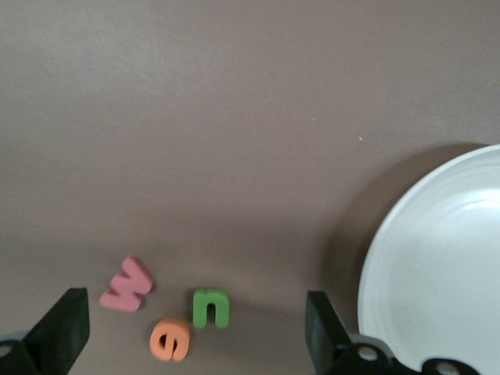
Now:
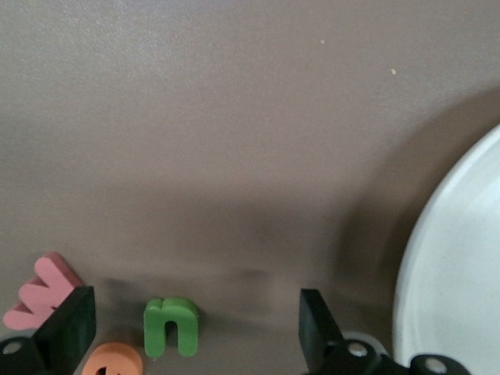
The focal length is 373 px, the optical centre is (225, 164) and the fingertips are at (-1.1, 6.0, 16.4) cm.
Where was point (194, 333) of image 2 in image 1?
[227, 312]
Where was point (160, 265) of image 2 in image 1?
[204, 264]
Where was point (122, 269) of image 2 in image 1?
[179, 267]
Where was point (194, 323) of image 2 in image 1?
[226, 305]
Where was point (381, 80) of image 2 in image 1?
[352, 143]
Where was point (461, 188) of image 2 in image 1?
[402, 217]
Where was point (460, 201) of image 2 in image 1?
[402, 226]
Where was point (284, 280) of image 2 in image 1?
[287, 277]
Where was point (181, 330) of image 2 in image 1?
[218, 310]
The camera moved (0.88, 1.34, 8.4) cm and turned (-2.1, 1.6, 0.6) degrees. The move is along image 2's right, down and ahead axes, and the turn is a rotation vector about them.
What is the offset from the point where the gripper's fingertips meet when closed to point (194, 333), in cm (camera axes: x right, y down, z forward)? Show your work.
Match in image 1: (227, 312)
Lens distortion: small
With the camera's turn undone = (227, 312) rotated by (2.1, -1.6, -0.6) degrees = (218, 296)
Shift in y = 296 - 333 = -37 px
Pixels from centre = 296 - 164 = 132 px
Depth = (focal length * move down - pixels from centre * move ahead) / shift = (373 * 1.34 - 132 * 8.4) / (-37) = (499.82 - 1108.8) / (-37) = -608.98 / (-37) = 16.5 cm
Right of the camera = (x - centre x) * depth / focal length = (194 - 225) * 16.5 / 373 = -1.4 cm
Down from the camera = (y - centre y) * depth / focal length = (333 - 164) * 16.5 / 373 = 7.5 cm
Offset = (right, down, depth) - fingertips = (-1.4, 7.5, 16.5) - (-1.1, 6.0, 16.4) = (-0.3, 1.5, 0.1) cm
Is that point where the fingertips would close? maybe
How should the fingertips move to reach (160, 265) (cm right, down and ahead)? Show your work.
Match in image 1: (204, 264)
Lens distortion: small
With the camera's turn undone = (204, 264) rotated by (2.1, -1.6, -0.6) degrees = (195, 250)
Shift in x = 195 - 160 = 35 px
Pixels from centre = 195 - 225 = -30 px
Depth = (focal length * move right - pixels from centre * move ahead) / shift = (373 * 0.88 - (-30) * 8.4) / 35 = (328.24 - (-252)) / 35 = 580.24 / 35 = 16.6 cm
Right of the camera = (x - centre x) * depth / focal length = (160 - 225) * 16.6 / 373 = -2.9 cm
Down from the camera = (y - centre y) * depth / focal length = (265 - 164) * 16.6 / 373 = 4.5 cm
Offset = (right, down, depth) - fingertips = (-2.9, 4.5, 16.6) - (-1.1, 6.0, 16.4) = (-1.8, -1.5, 0.2) cm
Is that point where the fingertips would close? maybe
